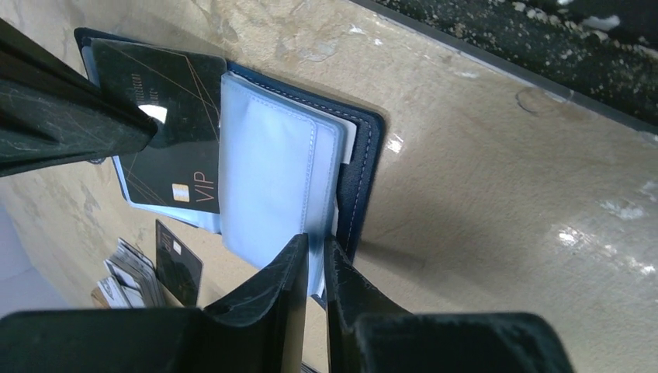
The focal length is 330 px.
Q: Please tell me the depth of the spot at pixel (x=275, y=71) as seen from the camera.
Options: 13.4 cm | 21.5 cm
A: 13.4 cm
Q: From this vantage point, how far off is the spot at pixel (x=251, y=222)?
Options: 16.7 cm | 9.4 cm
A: 16.7 cm
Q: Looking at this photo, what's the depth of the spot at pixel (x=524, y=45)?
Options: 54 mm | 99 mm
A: 99 mm
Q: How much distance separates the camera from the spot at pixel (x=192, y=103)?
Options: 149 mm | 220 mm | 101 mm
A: 149 mm
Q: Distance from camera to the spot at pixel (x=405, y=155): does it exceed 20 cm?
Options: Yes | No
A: No
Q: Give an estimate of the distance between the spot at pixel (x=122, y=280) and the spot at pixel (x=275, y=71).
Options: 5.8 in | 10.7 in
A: 10.7 in
